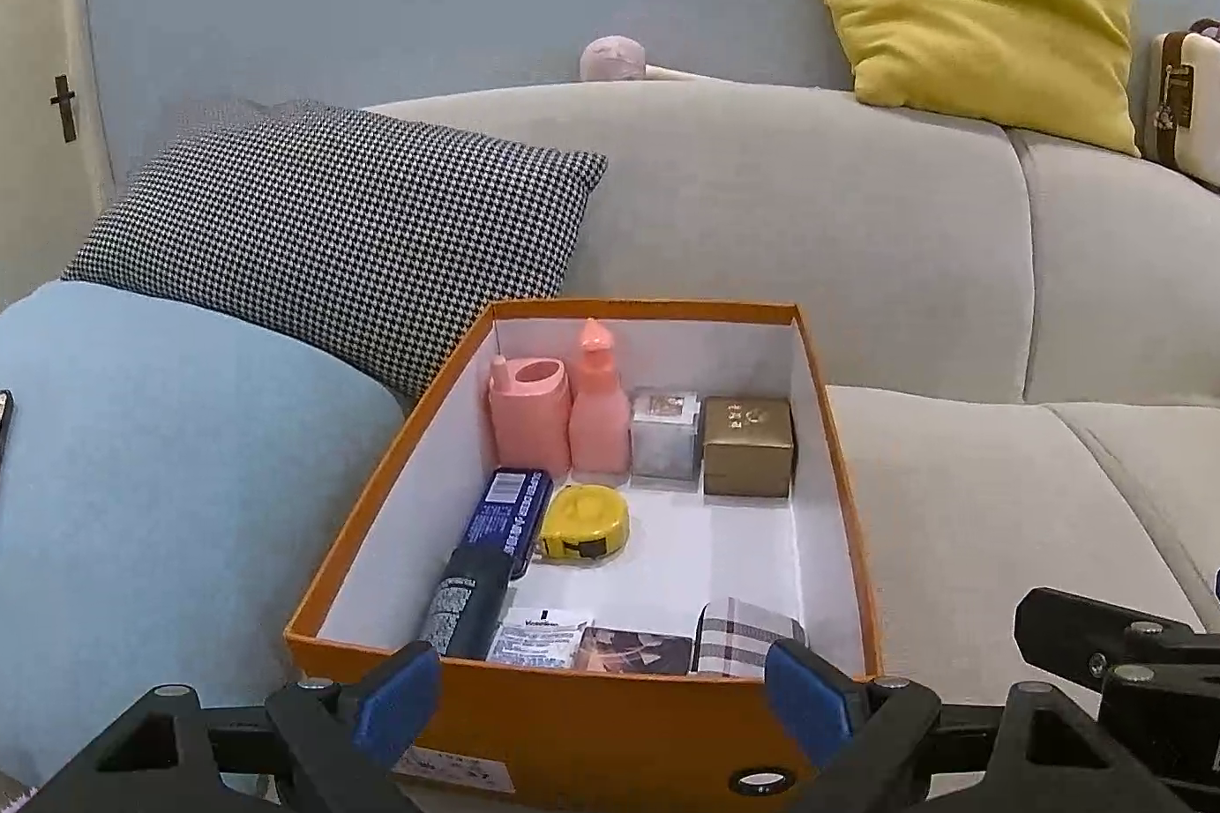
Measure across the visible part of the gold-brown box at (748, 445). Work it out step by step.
Physical size: about 6.8 cm
Opposite edges: (747, 496), (750, 398)
Size in pixels = sqrt((750 - 747)^2 + (496 - 398)^2) = 98 px
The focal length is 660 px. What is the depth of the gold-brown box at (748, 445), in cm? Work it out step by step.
Distance = focal length * physical size / size in pixels = 660 * 6.8 / 98 = 45.8 cm
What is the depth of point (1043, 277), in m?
0.59
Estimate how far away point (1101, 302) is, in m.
0.59
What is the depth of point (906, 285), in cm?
61.7
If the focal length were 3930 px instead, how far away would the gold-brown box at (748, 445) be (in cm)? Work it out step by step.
Distance = focal length * physical size / size in pixels = 3930 * 6.8 / 98 = 272.7 cm
